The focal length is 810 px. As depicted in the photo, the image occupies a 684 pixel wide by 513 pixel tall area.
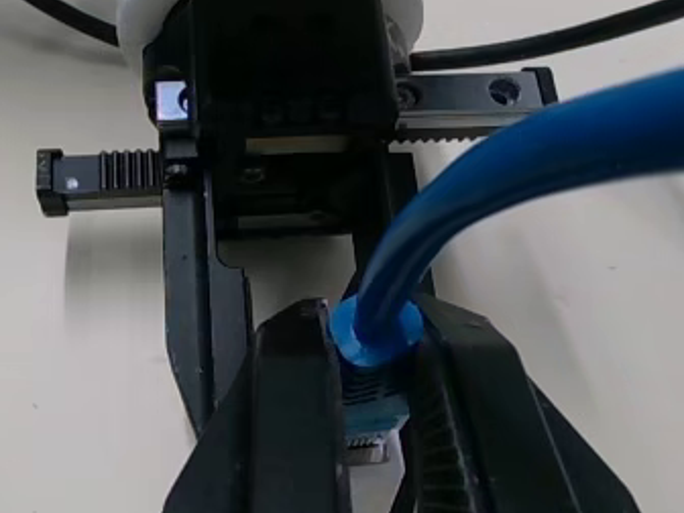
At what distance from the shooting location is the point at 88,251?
0.625ft

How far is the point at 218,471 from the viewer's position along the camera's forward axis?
0.068 metres

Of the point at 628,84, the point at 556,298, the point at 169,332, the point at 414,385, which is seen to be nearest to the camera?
the point at 628,84

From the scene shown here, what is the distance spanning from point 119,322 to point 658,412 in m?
0.121

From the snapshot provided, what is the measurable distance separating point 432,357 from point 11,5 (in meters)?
0.219

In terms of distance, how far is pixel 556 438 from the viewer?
0.071 meters

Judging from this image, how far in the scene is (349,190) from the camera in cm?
15.2

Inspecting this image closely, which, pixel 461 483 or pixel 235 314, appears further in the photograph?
pixel 235 314

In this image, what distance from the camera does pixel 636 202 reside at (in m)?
0.218

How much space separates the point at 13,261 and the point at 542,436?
0.152 metres

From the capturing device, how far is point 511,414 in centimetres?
7.3

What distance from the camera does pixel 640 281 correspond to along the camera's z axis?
0.202 m

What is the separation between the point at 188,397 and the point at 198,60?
54 mm

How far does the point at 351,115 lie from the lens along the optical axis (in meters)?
0.133

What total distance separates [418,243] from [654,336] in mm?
141

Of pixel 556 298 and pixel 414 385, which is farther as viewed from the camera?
pixel 556 298

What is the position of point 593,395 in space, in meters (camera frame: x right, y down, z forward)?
(0.055, 0.031, 0.181)

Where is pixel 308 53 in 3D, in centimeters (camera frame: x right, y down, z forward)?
(-0.6, -3.3, 13.3)

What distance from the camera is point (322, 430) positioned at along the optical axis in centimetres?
6.9

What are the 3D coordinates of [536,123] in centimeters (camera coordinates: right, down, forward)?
(1.3, -0.9, 5.7)

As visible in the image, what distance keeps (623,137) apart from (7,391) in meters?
0.151

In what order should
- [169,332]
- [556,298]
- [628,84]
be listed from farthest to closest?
1. [556,298]
2. [169,332]
3. [628,84]

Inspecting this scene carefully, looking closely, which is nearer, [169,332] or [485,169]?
[485,169]
